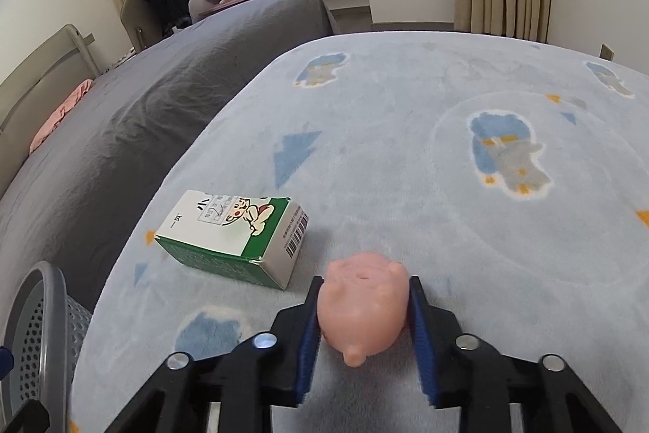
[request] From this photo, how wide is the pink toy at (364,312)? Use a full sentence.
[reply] For the pink toy at (364,312), the width is 31 mm.
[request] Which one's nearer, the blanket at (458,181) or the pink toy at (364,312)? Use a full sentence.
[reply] For the blanket at (458,181) versus the pink toy at (364,312), closer to the camera is the pink toy.
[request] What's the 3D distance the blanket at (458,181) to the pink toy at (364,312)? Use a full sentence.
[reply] The pink toy at (364,312) lies at a distance from the blanket at (458,181) of about 103 mm.
